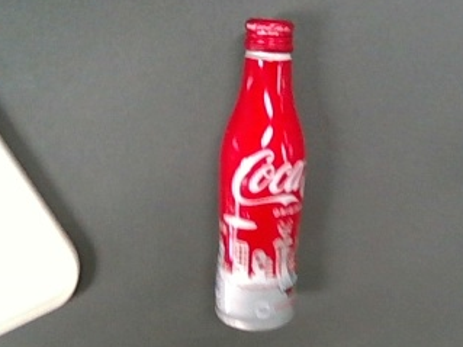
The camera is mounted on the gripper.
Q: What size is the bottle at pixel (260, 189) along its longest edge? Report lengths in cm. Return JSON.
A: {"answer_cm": 18.4}
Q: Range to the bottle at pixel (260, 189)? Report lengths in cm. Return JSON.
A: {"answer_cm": 31.8}
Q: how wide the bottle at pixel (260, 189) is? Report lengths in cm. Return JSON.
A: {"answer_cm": 4.9}
